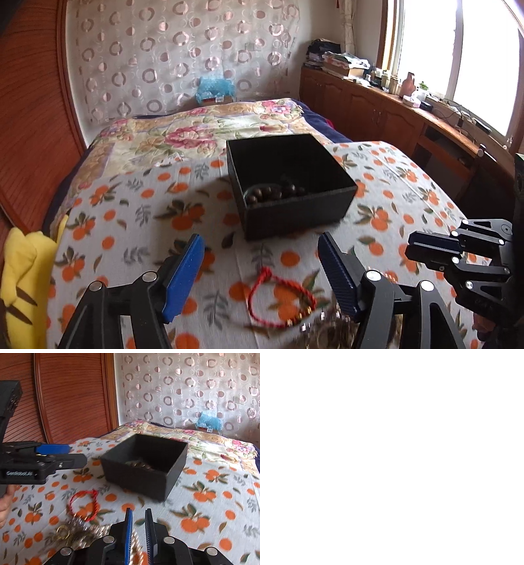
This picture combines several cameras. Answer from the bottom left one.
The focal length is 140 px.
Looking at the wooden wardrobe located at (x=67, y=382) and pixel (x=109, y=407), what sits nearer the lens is the wooden wardrobe located at (x=67, y=382).
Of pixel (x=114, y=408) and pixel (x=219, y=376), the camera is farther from pixel (x=114, y=408).
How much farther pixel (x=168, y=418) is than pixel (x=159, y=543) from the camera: 196 cm.
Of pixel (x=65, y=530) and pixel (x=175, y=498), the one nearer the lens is pixel (x=65, y=530).
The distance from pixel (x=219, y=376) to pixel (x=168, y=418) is 105 cm.
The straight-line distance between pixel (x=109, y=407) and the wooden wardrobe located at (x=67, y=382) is 56 cm.
